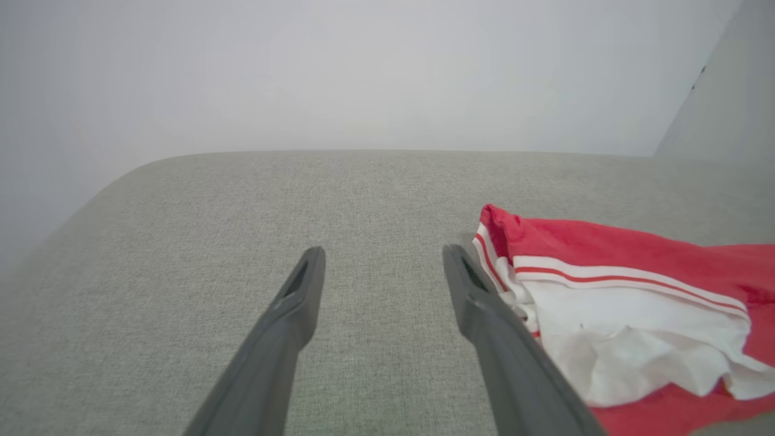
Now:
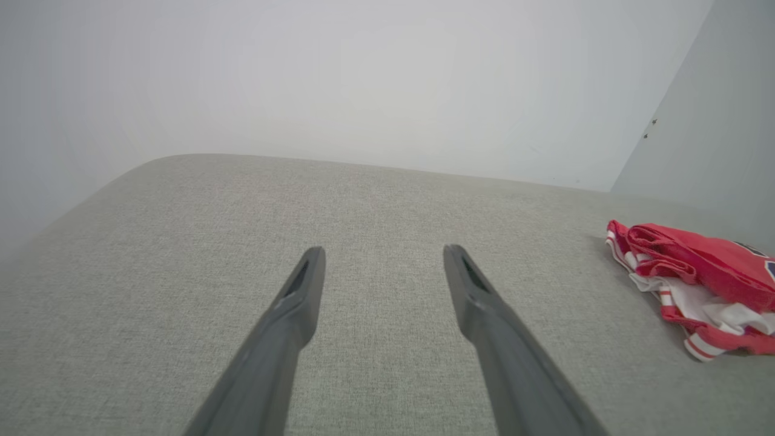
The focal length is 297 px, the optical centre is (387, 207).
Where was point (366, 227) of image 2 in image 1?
[396, 240]
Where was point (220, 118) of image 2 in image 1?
[208, 111]
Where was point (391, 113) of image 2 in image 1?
[402, 86]
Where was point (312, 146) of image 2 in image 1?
[315, 133]
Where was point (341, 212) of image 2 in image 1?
[361, 221]
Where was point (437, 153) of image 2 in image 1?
[458, 128]
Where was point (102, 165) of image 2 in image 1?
[88, 176]
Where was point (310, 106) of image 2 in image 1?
[308, 86]
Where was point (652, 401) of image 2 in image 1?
out of view
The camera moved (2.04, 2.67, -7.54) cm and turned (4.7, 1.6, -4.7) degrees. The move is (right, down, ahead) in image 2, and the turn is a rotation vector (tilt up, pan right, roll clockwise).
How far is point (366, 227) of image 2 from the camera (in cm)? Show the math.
In image 1: (396, 240)
Lens distortion: small
With the camera's turn undone = (396, 240) rotated by (-4.7, -1.6, 4.7) degrees = (384, 265)
Shift in y = 265 - 227 = 38 px
Pixels from centre = 265 - 207 = 58 px
Depth = (focal length * move down - pixels from centre * move ahead) / shift = (297 * 2.67 - 58 * (-7.54)) / 38 = (792.99 - (-437.32)) / 38 = 1230.31 / 38 = 32.4 cm
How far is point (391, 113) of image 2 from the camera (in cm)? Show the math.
In image 1: (402, 86)
Lens distortion: small
With the camera's turn undone = (402, 86) rotated by (-4.7, -1.6, 4.7) degrees = (402, 115)
Shift in x = 402 - 391 = 11 px
Pixels from centre = 402 - 387 = 15 px
Depth = (focal length * move right - pixels from centre * move ahead) / shift = (297 * 2.04 - 15 * (-7.54)) / 11 = (605.88 - (-113.1)) / 11 = 718.98 / 11 = 65.4 cm
